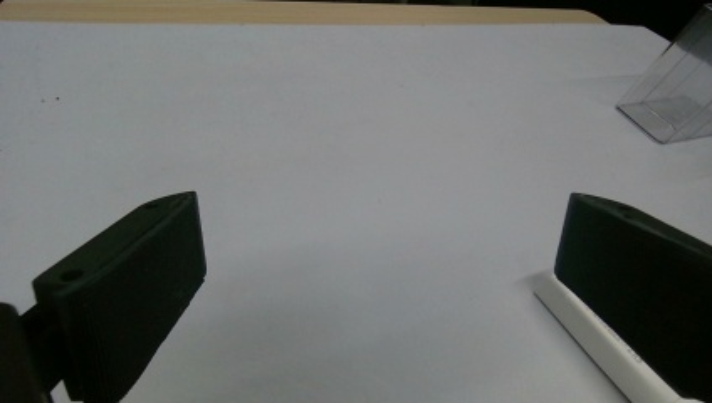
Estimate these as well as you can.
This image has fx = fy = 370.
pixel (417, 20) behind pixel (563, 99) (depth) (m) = 0.058
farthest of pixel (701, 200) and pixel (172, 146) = pixel (701, 200)
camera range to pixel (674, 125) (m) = 0.347
